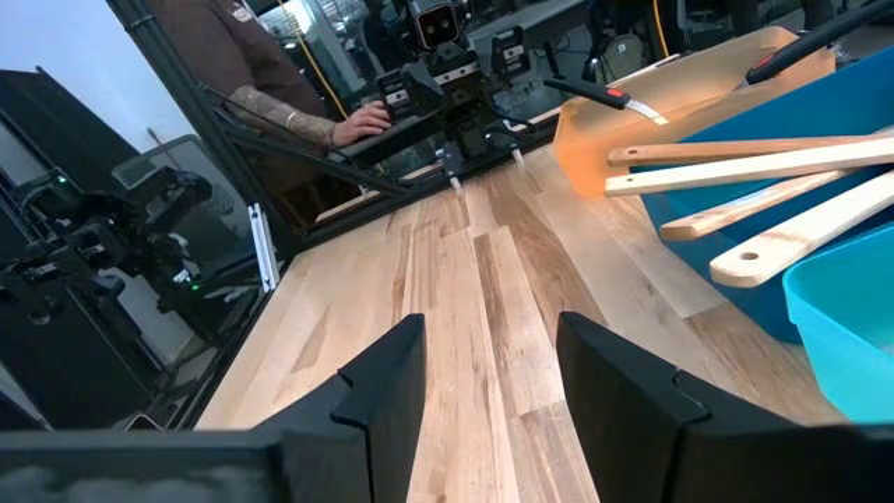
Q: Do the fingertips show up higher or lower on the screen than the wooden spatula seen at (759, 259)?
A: Lower.
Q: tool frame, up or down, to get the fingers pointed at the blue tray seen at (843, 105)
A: Up.
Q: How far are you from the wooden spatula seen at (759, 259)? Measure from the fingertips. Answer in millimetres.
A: 163 mm.
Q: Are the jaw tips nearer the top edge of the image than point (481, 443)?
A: Yes.
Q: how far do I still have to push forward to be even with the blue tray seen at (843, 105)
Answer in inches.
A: 11.5 in.
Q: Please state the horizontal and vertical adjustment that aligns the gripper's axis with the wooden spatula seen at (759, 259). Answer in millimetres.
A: 128 mm to the right and 21 mm down.
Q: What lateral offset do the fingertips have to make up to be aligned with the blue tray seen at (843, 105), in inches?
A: 12.0 in to the right.
